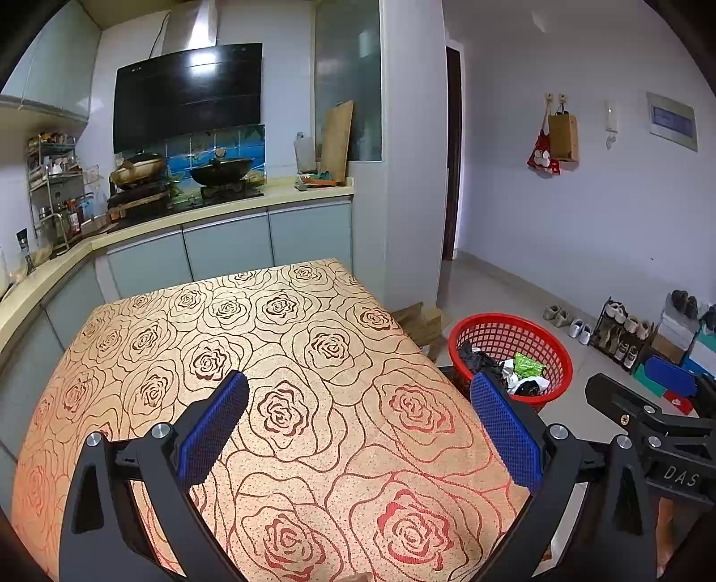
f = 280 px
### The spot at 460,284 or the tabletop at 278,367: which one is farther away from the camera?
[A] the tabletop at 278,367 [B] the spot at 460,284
B

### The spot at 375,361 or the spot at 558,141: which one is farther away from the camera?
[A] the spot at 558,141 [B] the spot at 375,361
A

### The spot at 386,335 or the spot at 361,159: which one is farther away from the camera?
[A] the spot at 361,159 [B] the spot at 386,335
A

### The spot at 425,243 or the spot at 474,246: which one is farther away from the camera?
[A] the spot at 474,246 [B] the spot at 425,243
A

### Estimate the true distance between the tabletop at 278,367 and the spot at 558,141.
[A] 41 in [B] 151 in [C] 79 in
C

